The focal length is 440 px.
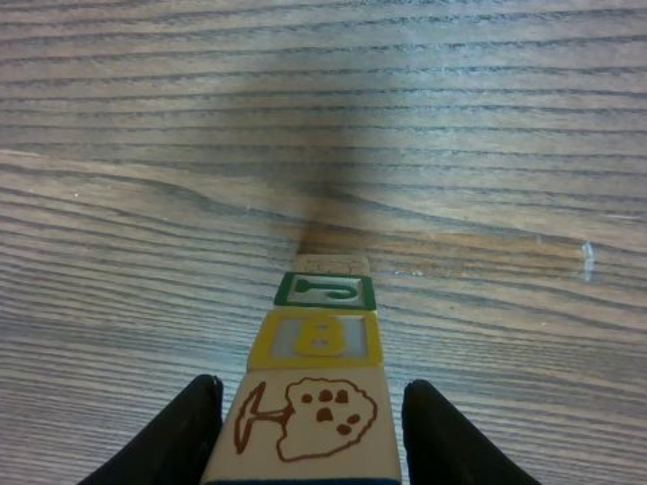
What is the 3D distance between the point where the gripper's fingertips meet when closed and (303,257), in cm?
8.8

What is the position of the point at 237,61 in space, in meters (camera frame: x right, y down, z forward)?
(-0.032, -0.068, 0.163)

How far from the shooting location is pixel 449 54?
159 mm

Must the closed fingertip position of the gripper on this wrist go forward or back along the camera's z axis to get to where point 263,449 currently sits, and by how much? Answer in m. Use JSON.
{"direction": "back", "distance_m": 0.027}

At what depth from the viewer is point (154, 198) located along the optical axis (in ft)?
0.58

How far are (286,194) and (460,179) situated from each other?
0.225 ft

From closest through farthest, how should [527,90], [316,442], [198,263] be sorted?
[316,442]
[527,90]
[198,263]

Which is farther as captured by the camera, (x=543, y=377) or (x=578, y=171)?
(x=543, y=377)

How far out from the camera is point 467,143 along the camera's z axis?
16.6 centimetres

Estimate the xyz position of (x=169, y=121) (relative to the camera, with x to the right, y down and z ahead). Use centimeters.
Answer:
(-6.0, -4.7, 17.0)

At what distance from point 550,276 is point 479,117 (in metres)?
0.07

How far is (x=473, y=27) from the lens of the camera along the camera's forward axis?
0.513 feet

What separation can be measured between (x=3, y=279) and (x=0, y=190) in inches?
1.55

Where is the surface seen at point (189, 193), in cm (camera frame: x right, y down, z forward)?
(-5.4, -2.0, 17.6)

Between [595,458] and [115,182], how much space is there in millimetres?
243

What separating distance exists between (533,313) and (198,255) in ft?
0.47

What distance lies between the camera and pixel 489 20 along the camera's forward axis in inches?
6.13

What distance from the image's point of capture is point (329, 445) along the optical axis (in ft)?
0.23

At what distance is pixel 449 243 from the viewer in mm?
176

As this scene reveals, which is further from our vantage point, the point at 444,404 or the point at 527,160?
the point at 527,160

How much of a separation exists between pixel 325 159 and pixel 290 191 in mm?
19

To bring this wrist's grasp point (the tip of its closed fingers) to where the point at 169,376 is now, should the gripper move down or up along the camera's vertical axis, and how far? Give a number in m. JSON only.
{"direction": "down", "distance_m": 0.026}

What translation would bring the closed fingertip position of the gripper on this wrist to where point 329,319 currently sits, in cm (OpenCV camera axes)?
(0.1, -1.5, 1.7)

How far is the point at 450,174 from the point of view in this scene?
0.17 m

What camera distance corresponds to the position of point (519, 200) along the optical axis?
17.1 centimetres

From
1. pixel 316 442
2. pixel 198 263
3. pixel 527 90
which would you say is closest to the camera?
pixel 316 442
